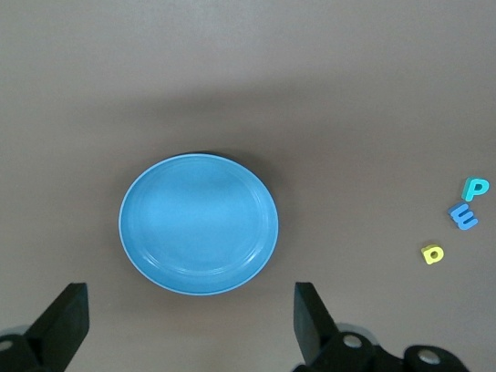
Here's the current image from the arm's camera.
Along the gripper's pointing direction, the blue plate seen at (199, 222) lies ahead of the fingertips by 29.0 cm.
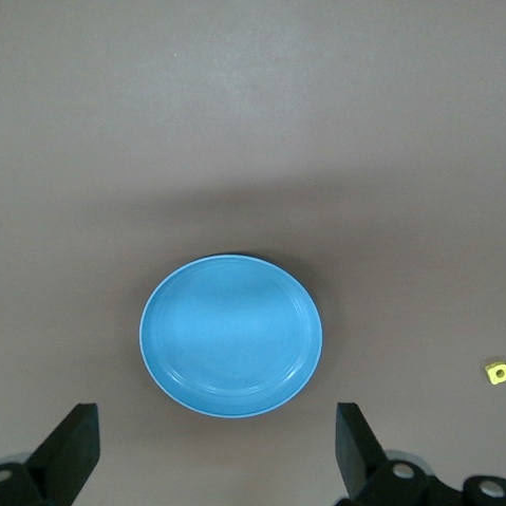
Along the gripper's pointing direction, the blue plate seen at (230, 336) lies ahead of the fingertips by 29.5 cm.
